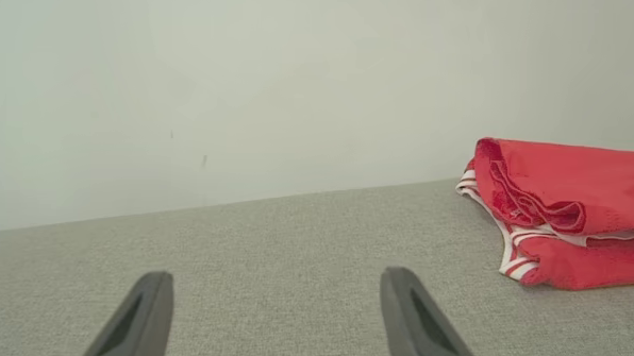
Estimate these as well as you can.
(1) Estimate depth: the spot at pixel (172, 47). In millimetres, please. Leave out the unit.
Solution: 609
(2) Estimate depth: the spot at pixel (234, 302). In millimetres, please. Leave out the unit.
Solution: 311
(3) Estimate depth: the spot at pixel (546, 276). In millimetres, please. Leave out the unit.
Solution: 292
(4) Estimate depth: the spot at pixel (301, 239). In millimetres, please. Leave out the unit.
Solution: 384
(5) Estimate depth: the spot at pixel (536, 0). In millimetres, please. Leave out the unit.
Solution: 591
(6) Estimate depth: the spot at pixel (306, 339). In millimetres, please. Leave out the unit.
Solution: 271
